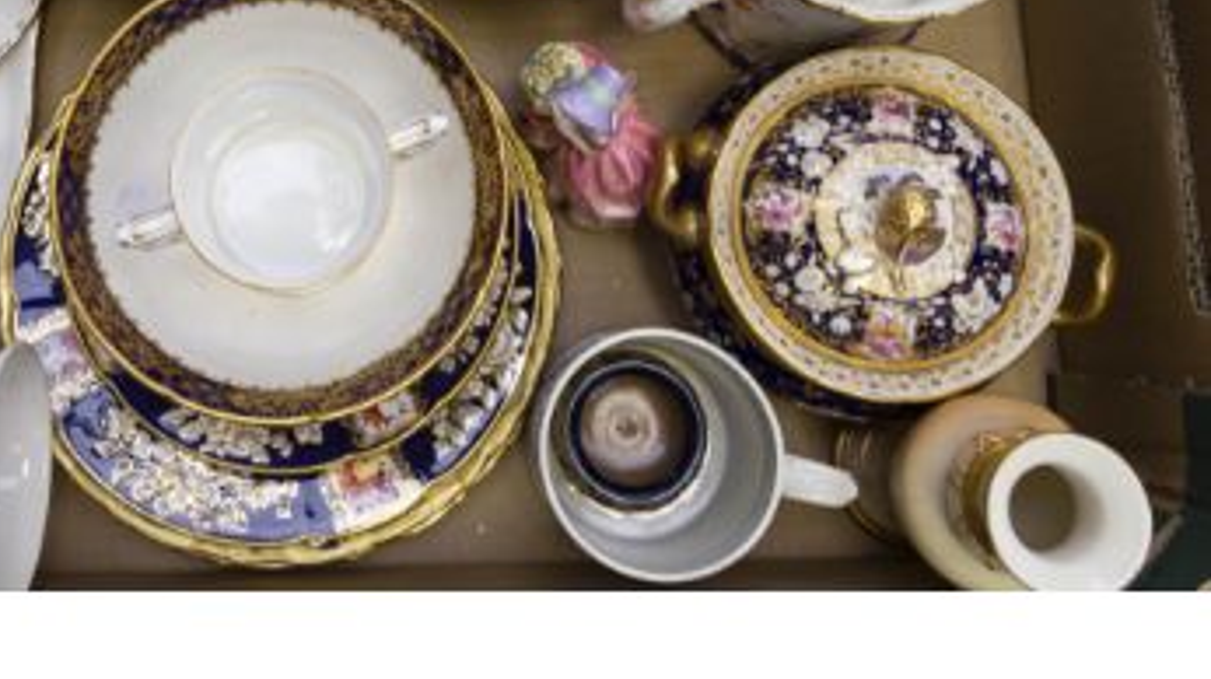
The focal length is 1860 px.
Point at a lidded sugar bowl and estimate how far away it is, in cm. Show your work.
Position in the image: (876, 225)
Edges: (659, 180), (1111, 281)
Span in pixels = sqrt((1111 - 659)^2 + (281 - 180)^2) = 463 px
Physical span ≈ 18.7 cm
Distance = focal length * physical span / span in pixels = 1860 * 18.7 / 463 = 75.1 cm
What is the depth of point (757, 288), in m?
0.751
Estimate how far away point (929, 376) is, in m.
0.745
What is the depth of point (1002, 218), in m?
0.753
